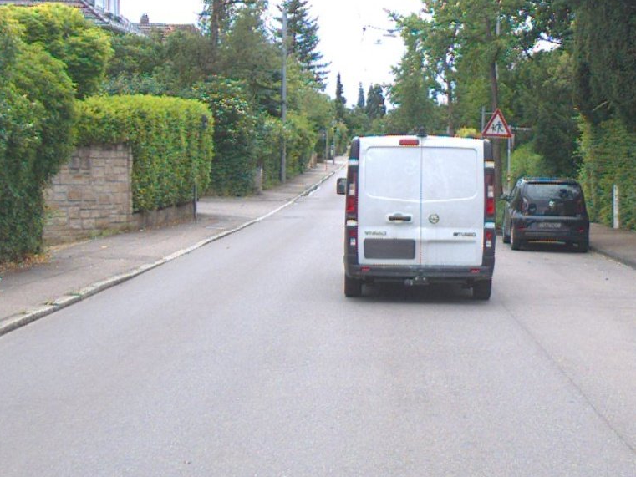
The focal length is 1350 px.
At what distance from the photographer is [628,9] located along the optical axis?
28.7m

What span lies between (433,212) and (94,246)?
1125 cm

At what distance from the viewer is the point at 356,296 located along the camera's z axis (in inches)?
651

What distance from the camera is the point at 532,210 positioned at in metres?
27.7

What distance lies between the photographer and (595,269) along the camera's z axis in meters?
21.9

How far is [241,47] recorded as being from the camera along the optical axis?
58.5 m

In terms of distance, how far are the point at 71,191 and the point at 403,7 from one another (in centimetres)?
3373

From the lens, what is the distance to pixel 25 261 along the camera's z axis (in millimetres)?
20710

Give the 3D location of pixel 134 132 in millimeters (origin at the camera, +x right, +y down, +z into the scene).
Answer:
(-4126, -2279, 30688)

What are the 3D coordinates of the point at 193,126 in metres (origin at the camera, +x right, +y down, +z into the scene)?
(-3.44, -2.98, 37.77)

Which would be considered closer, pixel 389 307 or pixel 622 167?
pixel 389 307

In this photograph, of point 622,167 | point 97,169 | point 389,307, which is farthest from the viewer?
point 622,167

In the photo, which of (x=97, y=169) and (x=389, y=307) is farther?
(x=97, y=169)

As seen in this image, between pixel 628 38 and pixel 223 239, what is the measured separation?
986 centimetres

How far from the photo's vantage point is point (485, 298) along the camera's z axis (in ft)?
53.5

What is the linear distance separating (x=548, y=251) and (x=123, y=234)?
926 cm

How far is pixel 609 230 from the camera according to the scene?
3231 centimetres

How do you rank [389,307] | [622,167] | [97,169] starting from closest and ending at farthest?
1. [389,307]
2. [97,169]
3. [622,167]

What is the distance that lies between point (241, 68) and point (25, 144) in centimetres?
4077

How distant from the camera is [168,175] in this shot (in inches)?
1334

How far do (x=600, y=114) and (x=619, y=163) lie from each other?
8.38ft

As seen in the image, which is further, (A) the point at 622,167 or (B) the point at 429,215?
(A) the point at 622,167

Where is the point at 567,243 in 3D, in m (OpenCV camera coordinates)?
(5.43, 0.11, 29.18)
